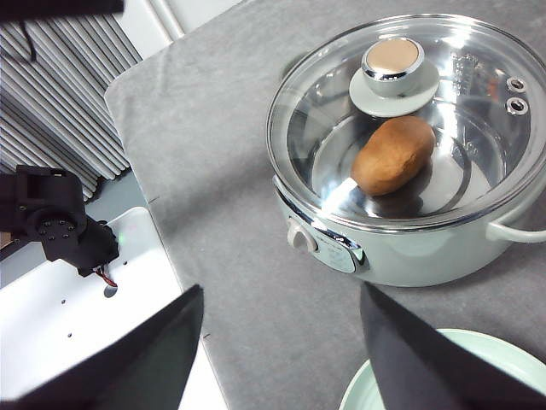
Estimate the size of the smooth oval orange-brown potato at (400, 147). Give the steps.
Actual size ≈ 8.8 cm
Edges: (360, 188), (426, 122)
Size in pixels = √((426 − 360)² + (188 − 122)²) = 93 px
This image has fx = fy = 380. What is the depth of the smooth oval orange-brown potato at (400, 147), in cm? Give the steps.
Distance = focal length × actual size ÷ size in pixels = 380 × 8.8 ÷ 93 = 36.0 cm
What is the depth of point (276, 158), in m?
0.353
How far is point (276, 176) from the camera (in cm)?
34.9
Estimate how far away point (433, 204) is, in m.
0.396
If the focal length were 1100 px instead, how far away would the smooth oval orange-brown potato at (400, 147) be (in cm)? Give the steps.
Distance = focal length × actual size ÷ size in pixels = 1100 × 8.8 ÷ 93 = 104.1 cm
